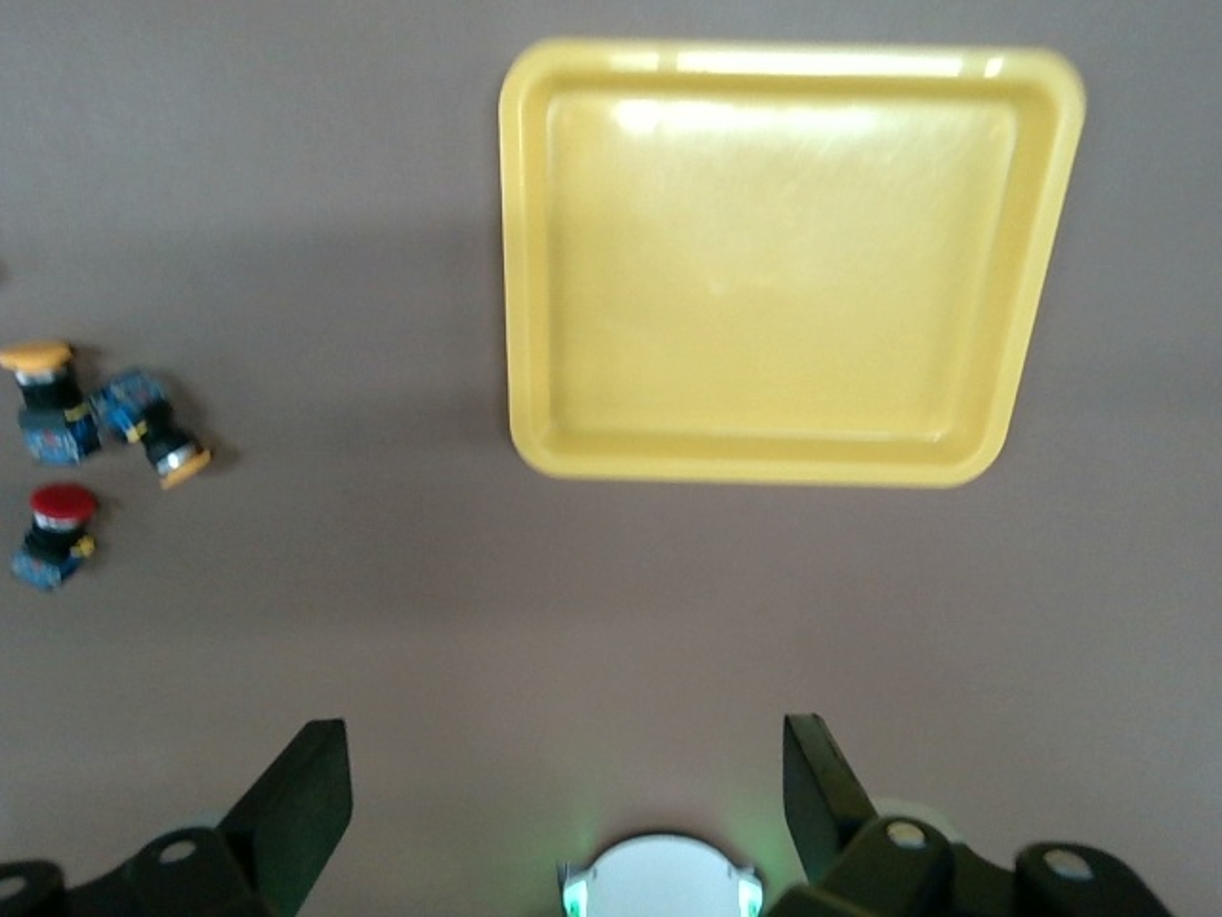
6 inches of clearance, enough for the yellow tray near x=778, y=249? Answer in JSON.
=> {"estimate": false}
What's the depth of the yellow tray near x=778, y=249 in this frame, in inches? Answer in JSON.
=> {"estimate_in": 18.6}
